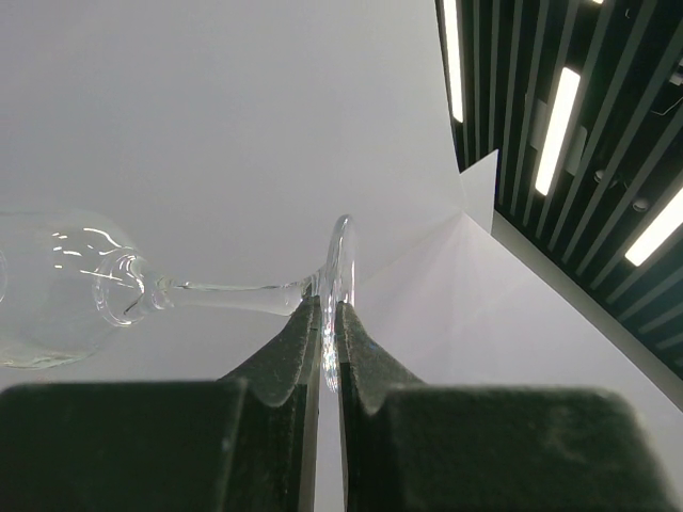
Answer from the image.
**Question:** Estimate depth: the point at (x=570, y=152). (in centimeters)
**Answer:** 263 cm.

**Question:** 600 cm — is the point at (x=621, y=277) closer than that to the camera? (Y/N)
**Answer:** Y.

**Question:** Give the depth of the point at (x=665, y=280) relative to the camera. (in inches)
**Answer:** 98 in.

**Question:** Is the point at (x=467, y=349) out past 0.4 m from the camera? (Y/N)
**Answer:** Y.

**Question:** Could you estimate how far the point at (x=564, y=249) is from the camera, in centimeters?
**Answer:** 326 cm.

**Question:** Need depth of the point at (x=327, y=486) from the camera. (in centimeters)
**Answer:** 88 cm.

